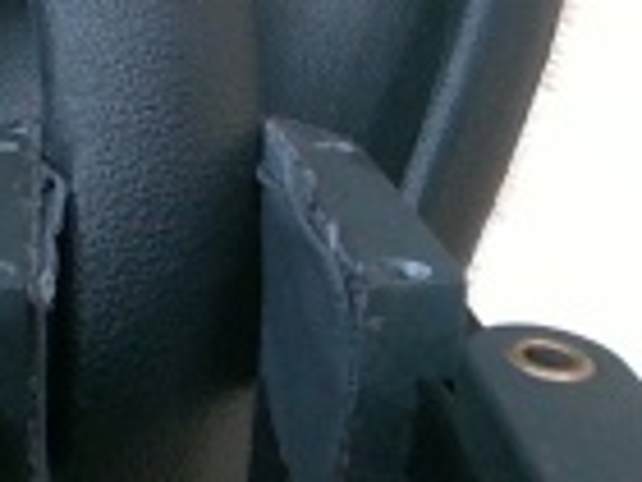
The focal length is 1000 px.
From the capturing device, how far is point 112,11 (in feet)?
0.279

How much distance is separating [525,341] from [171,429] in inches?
1.15

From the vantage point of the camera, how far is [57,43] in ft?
0.277

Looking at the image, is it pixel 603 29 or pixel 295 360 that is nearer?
pixel 295 360

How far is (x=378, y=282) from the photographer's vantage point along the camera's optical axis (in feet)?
0.236

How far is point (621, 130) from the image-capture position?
144mm

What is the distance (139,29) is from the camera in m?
0.086

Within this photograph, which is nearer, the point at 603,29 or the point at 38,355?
the point at 38,355

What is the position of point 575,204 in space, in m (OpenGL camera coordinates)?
(0.032, 0.005, -0.142)

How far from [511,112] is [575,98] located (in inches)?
0.78

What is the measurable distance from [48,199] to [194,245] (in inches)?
0.52

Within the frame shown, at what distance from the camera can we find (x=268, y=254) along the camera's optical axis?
8.9cm

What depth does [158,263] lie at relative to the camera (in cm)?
8.4

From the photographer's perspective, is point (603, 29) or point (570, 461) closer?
point (570, 461)

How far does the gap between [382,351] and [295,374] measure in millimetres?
13

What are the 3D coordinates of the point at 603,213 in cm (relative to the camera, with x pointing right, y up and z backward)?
(3.5, 0.4, -14.1)

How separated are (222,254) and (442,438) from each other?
0.082ft

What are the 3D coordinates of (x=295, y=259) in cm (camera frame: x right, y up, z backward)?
(-0.2, -0.1, -8.3)

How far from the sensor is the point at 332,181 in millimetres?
85

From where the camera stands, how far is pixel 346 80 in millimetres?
133
